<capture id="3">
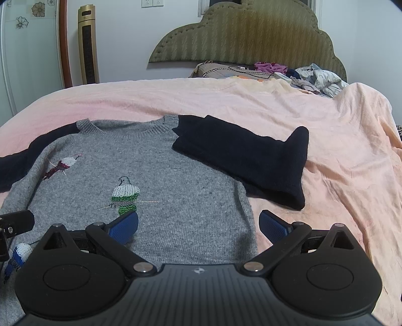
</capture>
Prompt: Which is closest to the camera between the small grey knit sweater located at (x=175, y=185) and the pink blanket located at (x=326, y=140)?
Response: small grey knit sweater

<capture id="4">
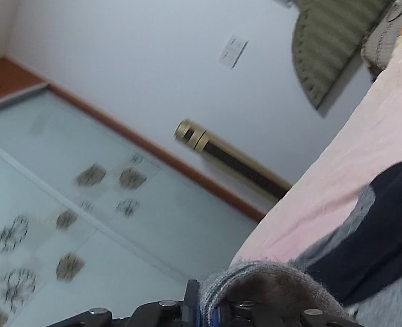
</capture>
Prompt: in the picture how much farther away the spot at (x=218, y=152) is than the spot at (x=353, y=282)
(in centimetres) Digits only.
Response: 128.4

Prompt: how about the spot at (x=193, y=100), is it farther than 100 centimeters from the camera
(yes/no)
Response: Yes.

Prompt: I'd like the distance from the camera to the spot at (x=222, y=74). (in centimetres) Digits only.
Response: 164.3

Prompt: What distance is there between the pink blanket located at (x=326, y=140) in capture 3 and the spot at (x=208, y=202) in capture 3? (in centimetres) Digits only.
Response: 30.2

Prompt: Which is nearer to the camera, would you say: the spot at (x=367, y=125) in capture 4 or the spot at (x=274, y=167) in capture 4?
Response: spot at (x=367, y=125) in capture 4

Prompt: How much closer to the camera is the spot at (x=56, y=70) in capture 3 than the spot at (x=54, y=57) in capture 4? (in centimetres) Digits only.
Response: 90.4

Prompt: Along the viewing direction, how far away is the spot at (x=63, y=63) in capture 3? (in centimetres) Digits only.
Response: 105.9

